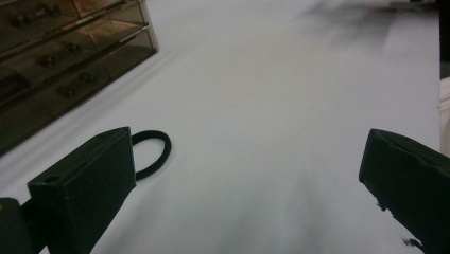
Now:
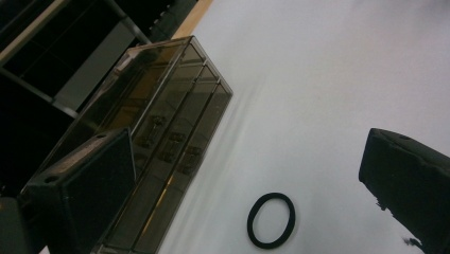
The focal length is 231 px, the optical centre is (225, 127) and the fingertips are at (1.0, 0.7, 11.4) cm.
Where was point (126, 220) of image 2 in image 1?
out of view
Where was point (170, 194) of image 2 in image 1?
[30, 108]
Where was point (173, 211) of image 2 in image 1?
[27, 132]
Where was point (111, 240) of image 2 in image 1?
out of view
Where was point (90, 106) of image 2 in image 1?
out of view
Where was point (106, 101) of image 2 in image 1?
out of view
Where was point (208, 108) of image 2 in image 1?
[125, 50]
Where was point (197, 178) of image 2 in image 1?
[80, 110]
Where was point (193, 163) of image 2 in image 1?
[81, 90]
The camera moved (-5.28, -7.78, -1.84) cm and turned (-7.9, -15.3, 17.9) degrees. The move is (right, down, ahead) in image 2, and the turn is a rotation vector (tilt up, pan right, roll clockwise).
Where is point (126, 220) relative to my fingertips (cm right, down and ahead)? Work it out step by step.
In image 1: out of view, so can't triangulate
Depth ~ 21.7 cm
Right of the camera ~ -9.3 cm
Down from the camera ~ 8.9 cm
From the fingertips = (right, down, depth) - fingertips = (-9.3, 8.9, 21.7) - (1.0, 0.7, 11.4) = (-10.3, 8.2, 10.3) cm
Would closing now pinch that exact spot? no
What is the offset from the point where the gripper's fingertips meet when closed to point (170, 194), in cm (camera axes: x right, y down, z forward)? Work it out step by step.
In image 1: (30, 108)
Lens distortion: small
Without the rotation = (30, 108) rotated by (7.9, 15.3, -17.9) degrees = (115, 125)
Shift in y = 125 - 194 = -69 px
Pixels from centre = 125 - 127 = -2 px
Depth = (focal length * move down - pixels from centre * move ahead) / shift = (231 * (-7.78) - (-2) * (-1.84)) / (-69) = (-1797.18 - 3.68) / (-69) = -1800.86 / (-69) = 26.1 cm
Right of the camera = (x - centre x) * depth / focal length = (170 - 225) * 26.1 / 231 = -6.2 cm
Down from the camera = (y - centre y) * depth / focal length = (194 - 127) * 26.1 / 231 = 7.6 cm
From the fingertips = (right, down, depth) - fingertips = (-6.2, 7.6, 26.1) - (1.0, 0.7, 11.4) = (-7.2, 6.9, 14.7) cm
Would closing now pinch that exact spot? no
